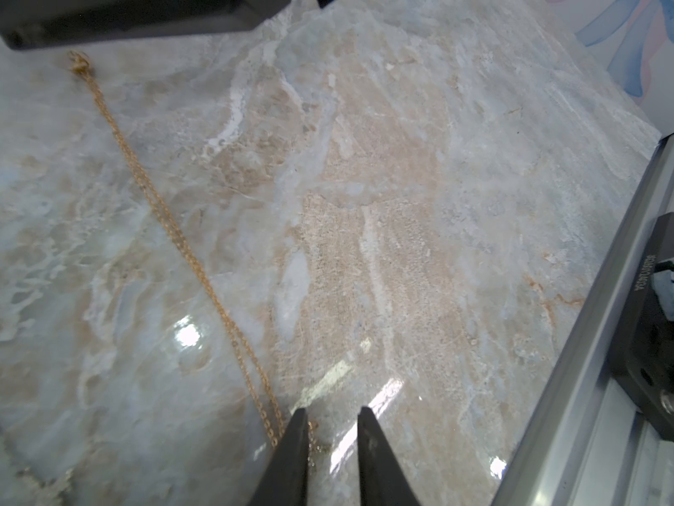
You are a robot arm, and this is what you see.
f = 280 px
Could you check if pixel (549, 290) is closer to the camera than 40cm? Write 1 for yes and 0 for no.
1
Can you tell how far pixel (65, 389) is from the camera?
8.8cm
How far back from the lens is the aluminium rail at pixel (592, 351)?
17.6cm
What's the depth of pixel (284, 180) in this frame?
14.2cm
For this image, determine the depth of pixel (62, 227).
10.3cm
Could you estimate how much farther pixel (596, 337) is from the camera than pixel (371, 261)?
3.8cm
